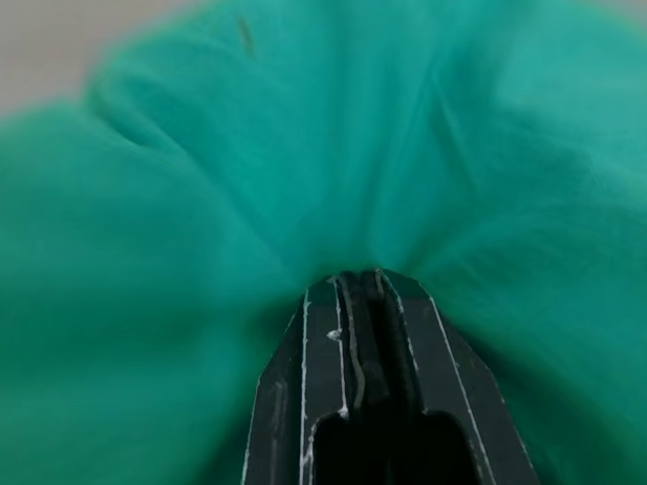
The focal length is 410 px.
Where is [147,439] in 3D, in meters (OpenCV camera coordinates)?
(-0.031, 0.034, 0.071)

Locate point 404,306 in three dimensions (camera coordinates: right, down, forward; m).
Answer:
(0.014, 0.011, 0.072)

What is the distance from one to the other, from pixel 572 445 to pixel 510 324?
0.02 metres

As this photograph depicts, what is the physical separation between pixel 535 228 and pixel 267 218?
0.189 ft

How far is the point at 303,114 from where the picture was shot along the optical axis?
0.10 meters

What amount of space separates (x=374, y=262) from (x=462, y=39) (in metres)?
0.06

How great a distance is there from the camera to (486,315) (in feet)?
0.27

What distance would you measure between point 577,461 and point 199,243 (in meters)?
0.08

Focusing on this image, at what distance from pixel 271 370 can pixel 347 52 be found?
80 mm

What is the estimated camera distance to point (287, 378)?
0.211 feet

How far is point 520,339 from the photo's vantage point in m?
0.08

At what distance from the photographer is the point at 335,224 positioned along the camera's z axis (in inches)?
3.91

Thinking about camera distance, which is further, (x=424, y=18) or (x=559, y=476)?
(x=424, y=18)

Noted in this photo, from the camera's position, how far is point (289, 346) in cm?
7.0

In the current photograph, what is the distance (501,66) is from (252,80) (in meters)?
0.06

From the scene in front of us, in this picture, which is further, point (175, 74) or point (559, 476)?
point (175, 74)

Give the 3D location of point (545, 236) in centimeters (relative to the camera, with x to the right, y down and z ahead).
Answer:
(4.5, -0.1, 8.3)

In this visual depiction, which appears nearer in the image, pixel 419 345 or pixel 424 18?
pixel 419 345

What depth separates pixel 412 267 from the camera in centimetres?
9.5

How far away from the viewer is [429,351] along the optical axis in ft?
0.21

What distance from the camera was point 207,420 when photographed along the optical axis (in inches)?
2.92
